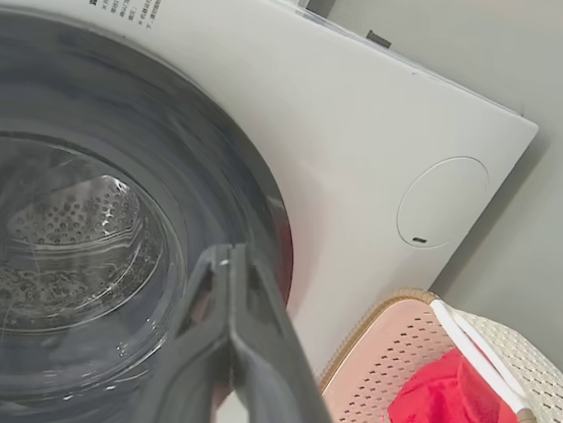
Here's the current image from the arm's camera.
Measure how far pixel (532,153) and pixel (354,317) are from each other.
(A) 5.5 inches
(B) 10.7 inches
B

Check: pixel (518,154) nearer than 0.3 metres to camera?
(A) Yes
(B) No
B

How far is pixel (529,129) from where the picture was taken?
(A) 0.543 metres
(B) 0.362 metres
A

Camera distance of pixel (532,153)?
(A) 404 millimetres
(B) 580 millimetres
B

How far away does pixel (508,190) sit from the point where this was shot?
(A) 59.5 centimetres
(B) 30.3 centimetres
A

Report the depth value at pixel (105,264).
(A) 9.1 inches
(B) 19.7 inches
B

